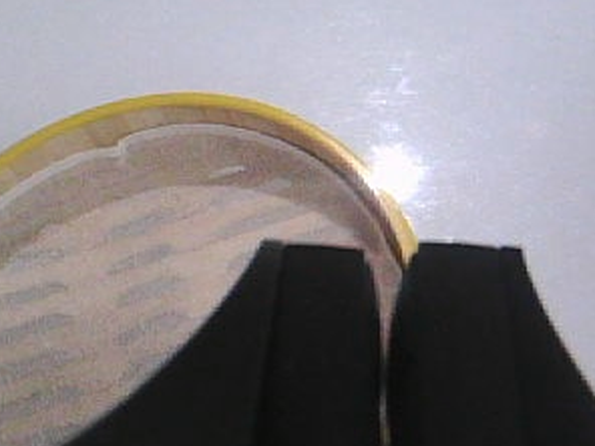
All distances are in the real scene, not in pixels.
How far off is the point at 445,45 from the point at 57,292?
22.0 cm

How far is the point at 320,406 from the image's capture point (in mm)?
89

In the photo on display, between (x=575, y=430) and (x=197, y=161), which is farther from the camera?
(x=197, y=161)

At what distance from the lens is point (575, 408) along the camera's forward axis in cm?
8.7

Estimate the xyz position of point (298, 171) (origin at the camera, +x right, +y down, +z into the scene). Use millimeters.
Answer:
(0, -23, 441)

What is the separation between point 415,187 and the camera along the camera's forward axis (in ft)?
1.524

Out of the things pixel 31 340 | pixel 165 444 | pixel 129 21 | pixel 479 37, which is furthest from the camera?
pixel 129 21

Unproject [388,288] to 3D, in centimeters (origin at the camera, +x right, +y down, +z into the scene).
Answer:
(3.8, 2.7, 41.5)

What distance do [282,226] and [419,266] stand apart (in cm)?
33.2

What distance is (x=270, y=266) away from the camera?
10.9 cm

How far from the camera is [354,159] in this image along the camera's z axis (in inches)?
15.97

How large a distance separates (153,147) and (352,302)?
362 mm

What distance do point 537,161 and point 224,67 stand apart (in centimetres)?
17.0

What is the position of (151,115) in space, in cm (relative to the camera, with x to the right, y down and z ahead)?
(-6.5, -4.8, 44.3)

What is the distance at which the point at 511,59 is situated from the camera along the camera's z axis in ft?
1.591

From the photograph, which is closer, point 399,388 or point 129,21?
point 399,388

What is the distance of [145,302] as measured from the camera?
43.7 cm

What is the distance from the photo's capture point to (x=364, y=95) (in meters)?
0.492

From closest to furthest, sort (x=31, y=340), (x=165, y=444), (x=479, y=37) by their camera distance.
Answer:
(x=165, y=444), (x=31, y=340), (x=479, y=37)

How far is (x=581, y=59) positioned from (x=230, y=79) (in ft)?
0.591

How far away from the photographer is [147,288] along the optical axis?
0.440m

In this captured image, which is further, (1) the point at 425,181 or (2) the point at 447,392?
(1) the point at 425,181
